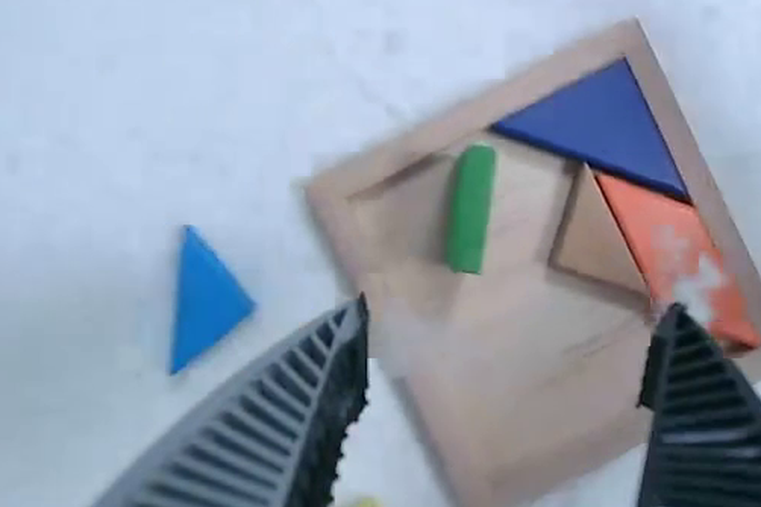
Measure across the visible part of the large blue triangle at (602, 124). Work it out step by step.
Physical size ≈ 3.5 cm
Edge pixels: (589, 163), (625, 61)
Apparent size = √((625 − 589)² + (163 − 61)²) = 108 px
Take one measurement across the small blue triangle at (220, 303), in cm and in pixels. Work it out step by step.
Physical size ≈ 2.3 cm
Edge pixels: (177, 300), (253, 306)
Apparent size = √((253 − 177)² + (306 − 300)²) = 76 px
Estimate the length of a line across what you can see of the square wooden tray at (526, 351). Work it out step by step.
Physical size ≈ 12.5 cm
Edge pixels: (467, 100), (638, 442)
Apparent size = √((638 − 467)² + (442 − 100)²) = 382 px
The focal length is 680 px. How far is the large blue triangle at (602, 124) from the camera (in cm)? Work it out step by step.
Depth = focal length × physical size ÷ apparent size = 680 × 3.5 ÷ 108 = 22.0 cm
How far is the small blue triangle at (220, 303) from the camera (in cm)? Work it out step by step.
Depth = focal length × physical size ÷ apparent size = 680 × 2.3 ÷ 76 = 20.6 cm
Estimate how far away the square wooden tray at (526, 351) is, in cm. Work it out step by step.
Depth = focal length × physical size ÷ apparent size = 680 × 12.5 ÷ 382 = 22.3 cm
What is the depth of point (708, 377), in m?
0.103
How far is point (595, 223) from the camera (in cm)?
22.0
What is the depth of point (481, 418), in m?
0.226
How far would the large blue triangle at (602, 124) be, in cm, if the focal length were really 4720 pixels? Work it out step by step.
Depth = focal length × physical size ÷ apparent size = 4720 × 3.5 ÷ 108 = 153.0 cm
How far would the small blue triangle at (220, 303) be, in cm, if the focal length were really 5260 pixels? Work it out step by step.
Depth = focal length × physical size ÷ apparent size = 5260 × 2.3 ÷ 76 = 159.2 cm
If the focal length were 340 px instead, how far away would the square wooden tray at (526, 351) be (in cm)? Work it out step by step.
Depth = focal length × physical size ÷ apparent size = 340 × 12.5 ÷ 382 = 11.1 cm
